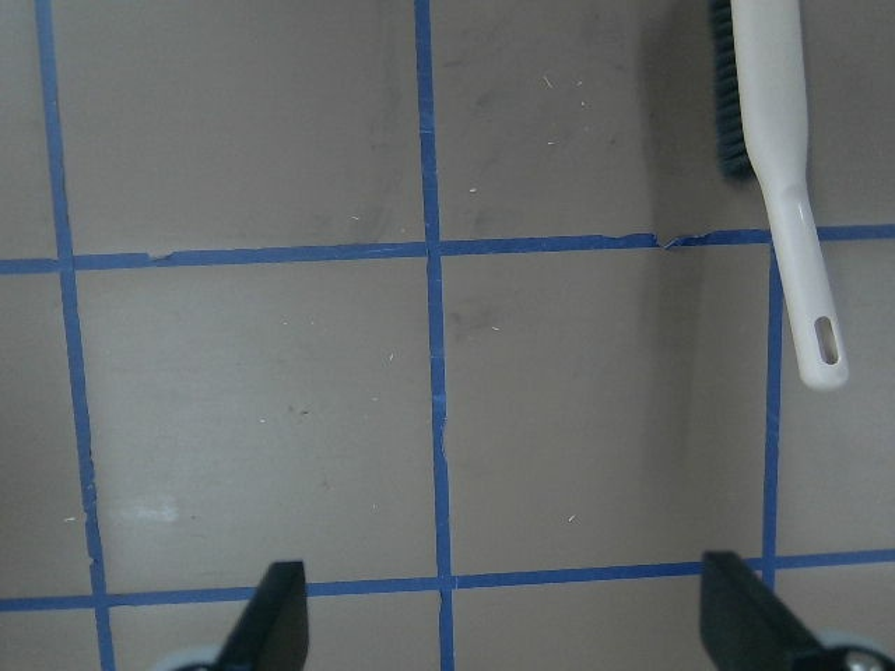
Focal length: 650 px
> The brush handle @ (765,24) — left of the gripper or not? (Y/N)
N.
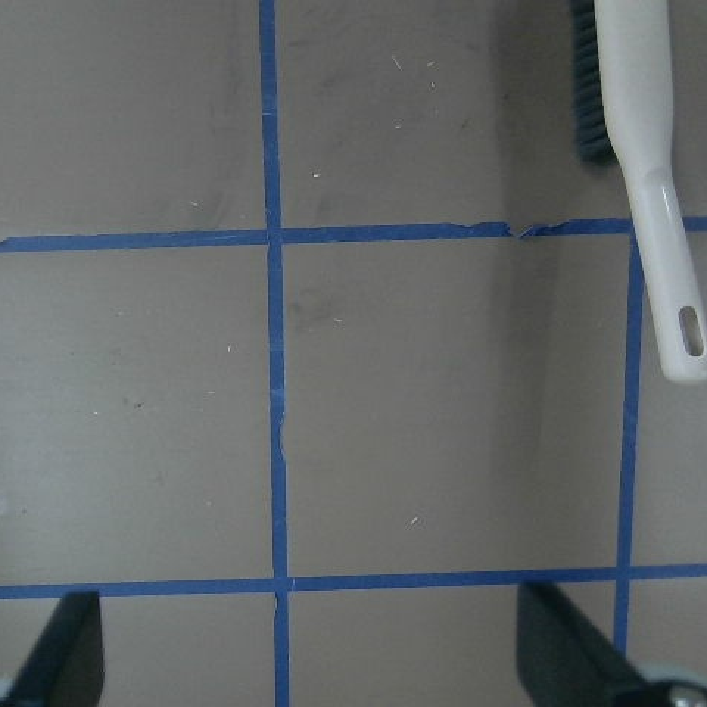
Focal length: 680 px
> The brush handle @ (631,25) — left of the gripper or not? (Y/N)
N.
